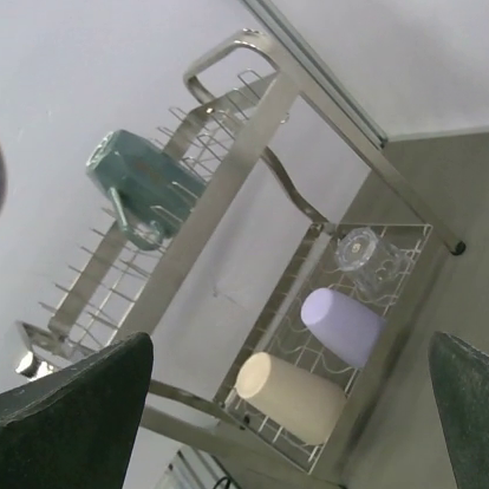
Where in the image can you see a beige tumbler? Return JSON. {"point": [291, 396]}
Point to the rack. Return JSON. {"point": [267, 122]}
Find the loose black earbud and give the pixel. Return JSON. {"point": null}
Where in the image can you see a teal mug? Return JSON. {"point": [138, 170]}
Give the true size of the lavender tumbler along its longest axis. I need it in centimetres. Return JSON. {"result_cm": 10.6}
